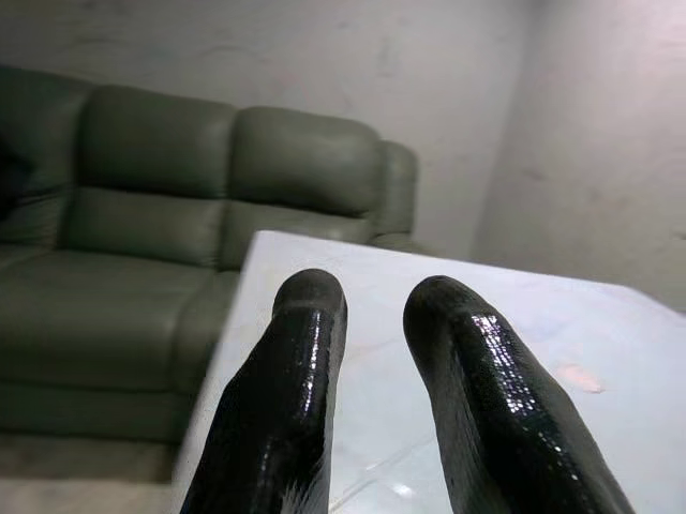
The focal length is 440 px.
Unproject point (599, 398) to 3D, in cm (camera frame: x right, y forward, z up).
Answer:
(25.9, 44.0, -14.7)

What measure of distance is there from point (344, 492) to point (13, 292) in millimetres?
917

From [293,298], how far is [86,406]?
1033 mm

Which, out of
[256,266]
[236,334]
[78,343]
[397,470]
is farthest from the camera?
[78,343]

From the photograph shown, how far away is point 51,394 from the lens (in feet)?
2.897

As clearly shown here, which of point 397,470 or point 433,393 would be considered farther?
point 397,470

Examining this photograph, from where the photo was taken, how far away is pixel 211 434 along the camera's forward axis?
6.0 centimetres

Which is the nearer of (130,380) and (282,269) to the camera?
(282,269)

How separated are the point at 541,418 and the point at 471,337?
0.056 feet

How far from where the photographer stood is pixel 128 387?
0.889 meters

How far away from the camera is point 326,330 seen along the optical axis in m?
0.076

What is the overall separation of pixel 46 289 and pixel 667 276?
4.297 ft

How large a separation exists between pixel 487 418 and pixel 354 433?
28.4 centimetres

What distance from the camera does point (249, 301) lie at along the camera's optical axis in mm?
498

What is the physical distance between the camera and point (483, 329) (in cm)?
7.3

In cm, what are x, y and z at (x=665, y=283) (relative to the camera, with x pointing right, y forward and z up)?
(66.4, 89.3, -5.7)

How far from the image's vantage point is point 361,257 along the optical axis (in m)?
0.823

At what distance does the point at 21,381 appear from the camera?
85.7 centimetres

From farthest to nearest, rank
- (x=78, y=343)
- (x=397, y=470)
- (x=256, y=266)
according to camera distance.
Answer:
1. (x=78, y=343)
2. (x=256, y=266)
3. (x=397, y=470)

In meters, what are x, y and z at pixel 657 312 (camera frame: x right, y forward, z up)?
(0.601, 0.829, -0.109)

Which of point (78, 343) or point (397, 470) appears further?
point (78, 343)

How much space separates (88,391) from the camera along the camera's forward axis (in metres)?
0.890

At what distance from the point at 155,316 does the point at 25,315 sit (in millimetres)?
242
